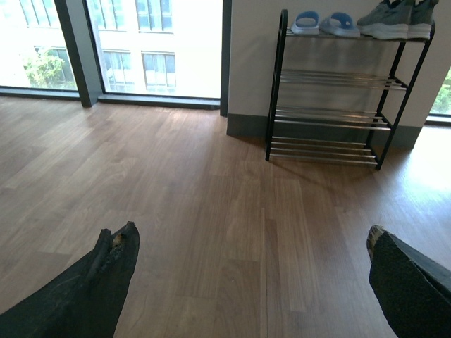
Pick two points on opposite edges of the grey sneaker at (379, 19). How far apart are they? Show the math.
Physical size ≈ 15.2 cm
Endpoints: (359, 19), (409, 19)
Apparent size = 409 - 359 = 50 px
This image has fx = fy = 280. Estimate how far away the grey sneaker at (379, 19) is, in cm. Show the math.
Distance = focal length · physical size / apparent size = 280 · 15.2 / 50 = 85.1 cm
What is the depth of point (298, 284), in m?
0.681
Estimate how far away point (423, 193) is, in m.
0.976
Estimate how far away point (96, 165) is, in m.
1.148
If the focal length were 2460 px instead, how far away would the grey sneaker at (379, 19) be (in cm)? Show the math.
Distance = focal length · physical size / apparent size = 2460 · 15.2 / 50 = 747.8 cm
